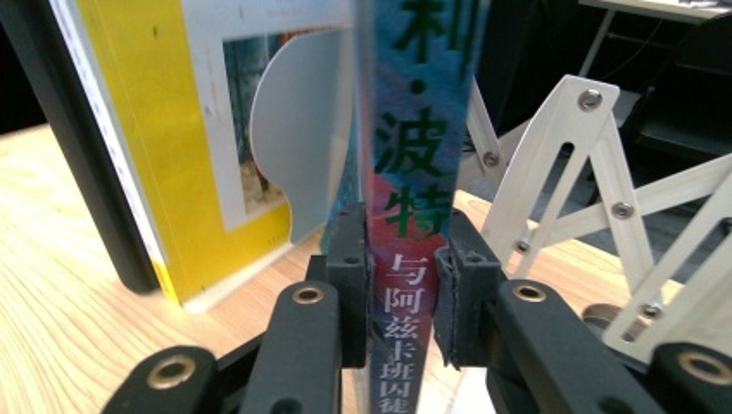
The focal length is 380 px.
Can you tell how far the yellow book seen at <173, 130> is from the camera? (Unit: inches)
Looking through the camera, the yellow book seen at <173, 130> is about 6.9 in away.
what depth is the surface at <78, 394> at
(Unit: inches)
The distance from the camera to the surface at <78, 394> is 7.5 in.
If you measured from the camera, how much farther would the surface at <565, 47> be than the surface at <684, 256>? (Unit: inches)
The difference in camera distance, the surface at <565, 47> minus the surface at <684, 256>, is 57.8 in.
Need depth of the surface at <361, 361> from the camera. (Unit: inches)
From the lens, the surface at <361, 361> is about 3.1 in away.
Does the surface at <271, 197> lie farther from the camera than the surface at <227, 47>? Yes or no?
yes
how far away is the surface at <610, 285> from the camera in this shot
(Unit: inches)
Seen from the camera, the surface at <610, 285> lies at a depth of 11.2 in.
